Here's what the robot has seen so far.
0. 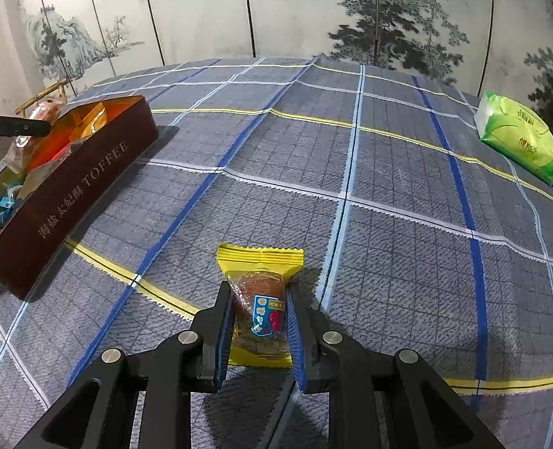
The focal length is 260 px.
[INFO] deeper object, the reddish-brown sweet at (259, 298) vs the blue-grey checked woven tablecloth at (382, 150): the blue-grey checked woven tablecloth
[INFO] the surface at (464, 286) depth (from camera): 124 millimeters
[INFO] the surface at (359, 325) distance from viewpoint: 117 millimeters
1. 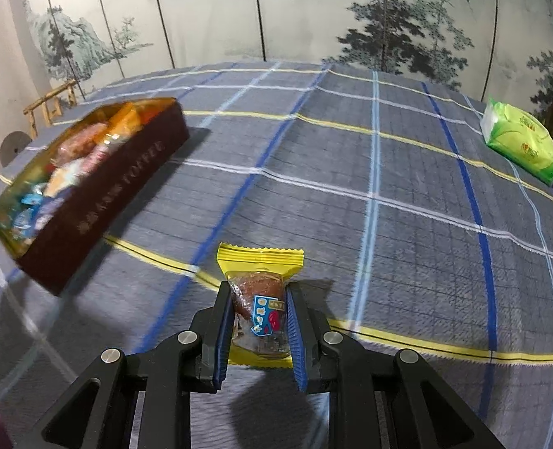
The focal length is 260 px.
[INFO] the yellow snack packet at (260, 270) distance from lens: 116 millimeters
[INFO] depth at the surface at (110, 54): 1063 millimeters
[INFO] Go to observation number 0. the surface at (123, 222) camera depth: 170 millimeters
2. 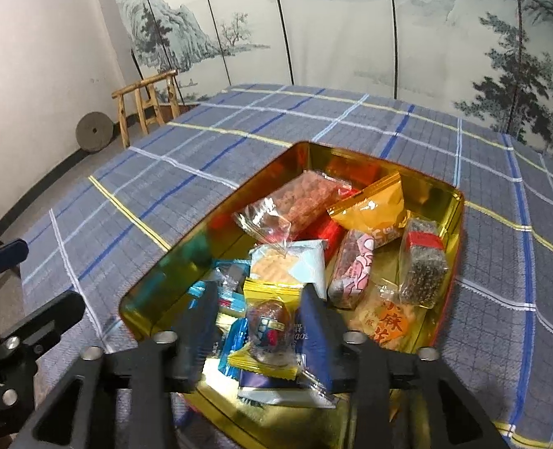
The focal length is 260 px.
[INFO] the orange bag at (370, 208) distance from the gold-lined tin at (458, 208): 80 millimeters
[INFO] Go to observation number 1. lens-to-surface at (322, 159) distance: 230 millimeters
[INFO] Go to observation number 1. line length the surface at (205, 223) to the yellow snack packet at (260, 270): 87 millimeters
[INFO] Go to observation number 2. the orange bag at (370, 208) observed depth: 195 millimeters
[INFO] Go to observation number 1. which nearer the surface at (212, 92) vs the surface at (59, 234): the surface at (59, 234)
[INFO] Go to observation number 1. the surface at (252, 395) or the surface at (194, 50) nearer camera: the surface at (252, 395)
